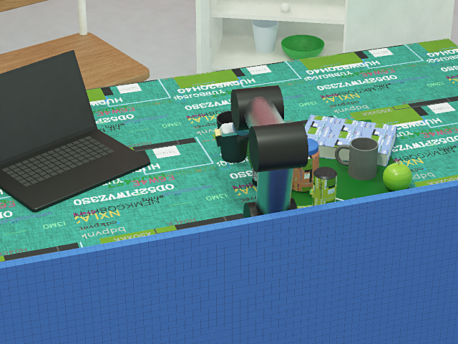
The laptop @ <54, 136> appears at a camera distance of 2.93 m.
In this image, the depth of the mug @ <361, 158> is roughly 2.77 m.
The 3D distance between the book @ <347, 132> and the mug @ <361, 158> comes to 0.18 m.
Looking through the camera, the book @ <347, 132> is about 2.94 m away.
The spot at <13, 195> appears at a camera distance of 2.72 m.
